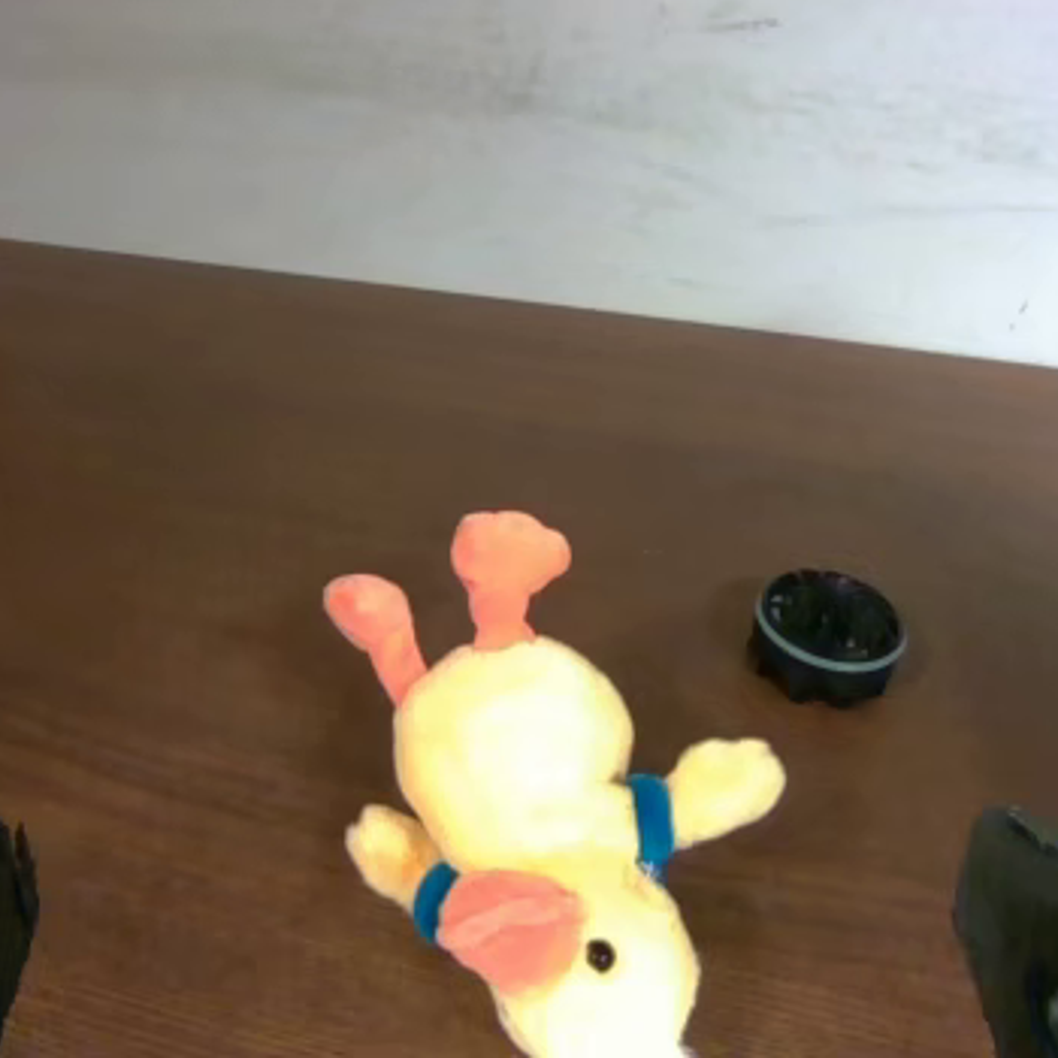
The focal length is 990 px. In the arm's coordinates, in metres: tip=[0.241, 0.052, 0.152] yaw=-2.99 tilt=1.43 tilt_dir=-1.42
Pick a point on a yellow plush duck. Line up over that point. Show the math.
Yellow plush duck: pixel (521, 872)
Going straight down, the gripper lands: below the image
Gap right in the image ≈ 0.009 m
Gap up in the image ≈ 0.082 m
Image right, in the arm's axes = (cos(yaw), sin(yaw)) = (cos(-2.99), sin(-2.99)) = (-0.989, -0.151)
Image up, in the arm's axes = (-sin(yaw), cos(yaw)) = (0.151, -0.989)
Move = gap right × image right + gap up × image up = 0.009 × (-0.989, -0.151) + 0.082 × (0.151, -0.989) = (0.003, -0.082) m
Target = tip + move = (0.241, 0.052) + (0.003, -0.082) = (0.244, -0.030) m
Distance to move = √(0.003² + (-0.082)²) = 0.082 m
Lined up to begin with (within 0.02 m)? 0.082 ≥ 0.02, so no
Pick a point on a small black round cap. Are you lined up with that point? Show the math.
Small black round cap: pixel (832, 639)
Going straight down, the gripper lands: below the image
Gap right in the image ≈ 0.124 m
Gap up in the image ≈ 0.208 m
Image right, in the arm's axes = (cos(yaw), sin(yaw)) = (cos(-2.99), sin(-2.99)) = (-0.989, -0.151)
Image up, in the arm's axes = (-sin(yaw), cos(yaw)) = (0.151, -0.989)
Move = gap right × image right + gap up × image up = 0.124 × (-0.989, -0.151) + 0.208 × (0.151, -0.989) = (-0.091, -0.224) m
Target = tip + move = (0.241, 0.052) + (-0.091, -0.224) = (0.150, -0.172) m
Distance to move = √((-0.091)² + (-0.224)²) = 0.242 m
Lined up (within 0.02 m)? 0.242 ≥ 0.02, so no
